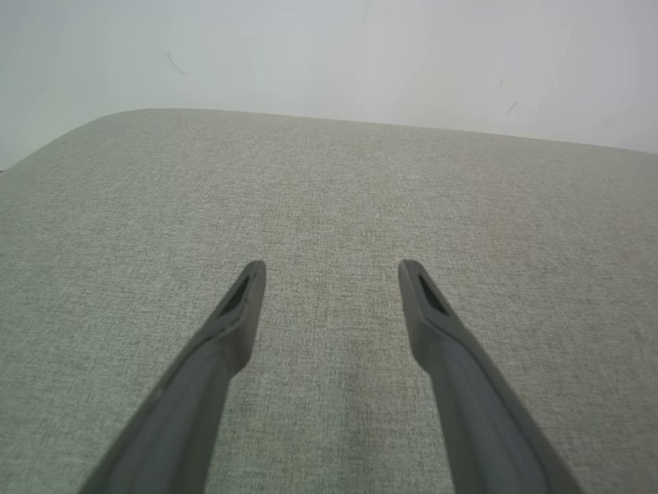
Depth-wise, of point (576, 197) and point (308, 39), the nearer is point (576, 197).
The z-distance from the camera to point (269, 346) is 163 mm.
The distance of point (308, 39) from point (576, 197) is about 434 mm.
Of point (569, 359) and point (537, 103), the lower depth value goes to point (569, 359).
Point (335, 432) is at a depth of 140 mm.
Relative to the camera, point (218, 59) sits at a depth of 524 mm.
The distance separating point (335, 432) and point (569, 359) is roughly 124 mm.
